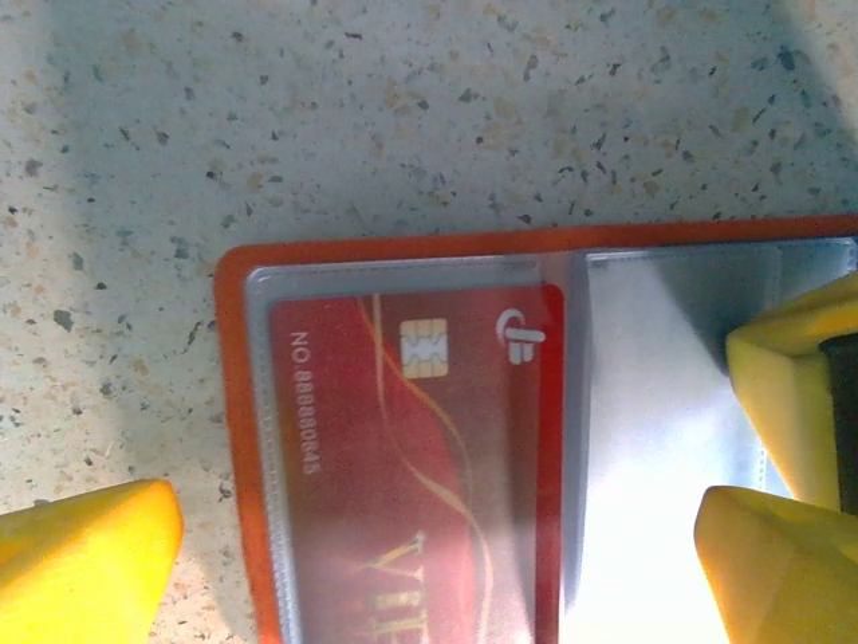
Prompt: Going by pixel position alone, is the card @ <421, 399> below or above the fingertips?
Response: above

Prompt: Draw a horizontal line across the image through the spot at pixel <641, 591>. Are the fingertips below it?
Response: no

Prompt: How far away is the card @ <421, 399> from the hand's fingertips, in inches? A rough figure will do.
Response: 1 inch

